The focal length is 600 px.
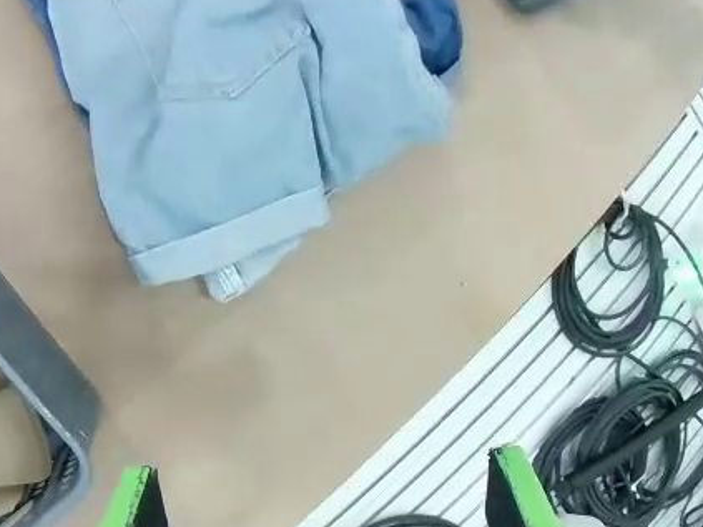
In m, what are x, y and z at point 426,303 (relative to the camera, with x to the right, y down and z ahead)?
(0.058, 0.031, 0.465)

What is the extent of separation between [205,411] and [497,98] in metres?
0.337

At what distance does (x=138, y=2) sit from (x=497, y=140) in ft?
0.961

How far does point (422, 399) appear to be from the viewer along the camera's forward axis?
469mm

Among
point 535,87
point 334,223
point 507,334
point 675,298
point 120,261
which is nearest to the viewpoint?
point 120,261

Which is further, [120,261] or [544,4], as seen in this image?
[544,4]

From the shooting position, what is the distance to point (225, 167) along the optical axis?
348 mm

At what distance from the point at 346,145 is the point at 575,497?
1.695 ft

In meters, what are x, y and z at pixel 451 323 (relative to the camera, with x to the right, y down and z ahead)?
(0.079, 0.047, 0.471)

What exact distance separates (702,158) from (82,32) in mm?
745

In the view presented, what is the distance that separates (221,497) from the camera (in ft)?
1.415

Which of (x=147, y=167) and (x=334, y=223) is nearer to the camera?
(x=147, y=167)

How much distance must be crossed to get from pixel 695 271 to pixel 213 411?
62.3 centimetres

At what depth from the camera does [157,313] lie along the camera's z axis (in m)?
0.413

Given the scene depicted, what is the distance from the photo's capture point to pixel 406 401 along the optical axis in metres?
0.465

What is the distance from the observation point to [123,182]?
0.348 meters

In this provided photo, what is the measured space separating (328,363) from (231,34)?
0.245m

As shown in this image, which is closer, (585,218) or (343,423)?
(343,423)

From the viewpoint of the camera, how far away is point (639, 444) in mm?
646

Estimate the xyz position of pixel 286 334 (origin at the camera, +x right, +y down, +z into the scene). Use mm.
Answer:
(-47, 52, 438)

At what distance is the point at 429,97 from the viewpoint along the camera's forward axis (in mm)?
368

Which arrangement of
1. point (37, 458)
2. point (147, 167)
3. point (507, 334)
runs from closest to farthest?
1. point (37, 458)
2. point (147, 167)
3. point (507, 334)

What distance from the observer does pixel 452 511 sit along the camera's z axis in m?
0.642
